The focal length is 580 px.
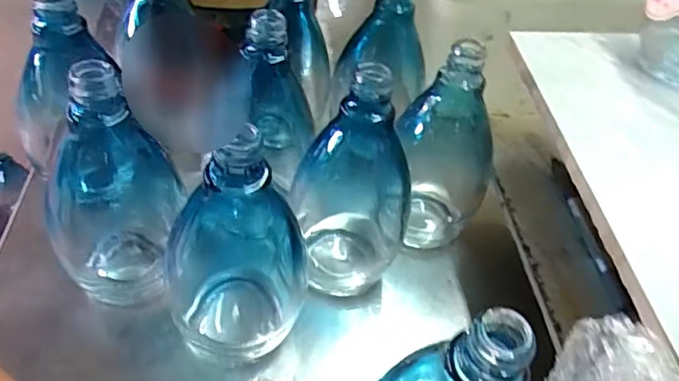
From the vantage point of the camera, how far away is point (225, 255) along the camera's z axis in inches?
14.23

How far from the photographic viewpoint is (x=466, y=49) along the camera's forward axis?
345 mm

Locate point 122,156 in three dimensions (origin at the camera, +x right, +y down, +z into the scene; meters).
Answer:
(-0.135, -0.021, 0.364)

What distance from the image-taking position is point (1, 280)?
0.359 m

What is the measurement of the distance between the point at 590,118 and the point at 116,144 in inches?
11.14

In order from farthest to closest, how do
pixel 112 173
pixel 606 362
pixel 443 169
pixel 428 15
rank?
pixel 428 15 > pixel 443 169 > pixel 112 173 > pixel 606 362

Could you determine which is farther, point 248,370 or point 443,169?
point 443,169

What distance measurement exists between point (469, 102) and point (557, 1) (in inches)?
5.87

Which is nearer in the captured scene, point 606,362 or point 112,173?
point 606,362

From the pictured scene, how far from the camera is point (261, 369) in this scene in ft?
1.079

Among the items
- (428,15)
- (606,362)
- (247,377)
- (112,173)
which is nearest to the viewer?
(606,362)

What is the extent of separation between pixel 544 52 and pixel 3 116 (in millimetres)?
1589

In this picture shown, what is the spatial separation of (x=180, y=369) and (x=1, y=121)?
152.1 centimetres

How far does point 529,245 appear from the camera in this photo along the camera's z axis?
1.166 ft

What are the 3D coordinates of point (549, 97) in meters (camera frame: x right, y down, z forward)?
(0.126, -0.056, 0.350)

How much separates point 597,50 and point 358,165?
176 millimetres

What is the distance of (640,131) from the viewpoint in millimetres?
339

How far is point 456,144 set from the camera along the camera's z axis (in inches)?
16.01

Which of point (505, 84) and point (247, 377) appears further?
point (505, 84)

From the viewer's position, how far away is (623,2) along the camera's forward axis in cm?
45.0

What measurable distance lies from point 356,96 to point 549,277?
0.154 metres

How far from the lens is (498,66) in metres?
0.507

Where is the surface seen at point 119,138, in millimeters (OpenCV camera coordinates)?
(-131, -31, 348)
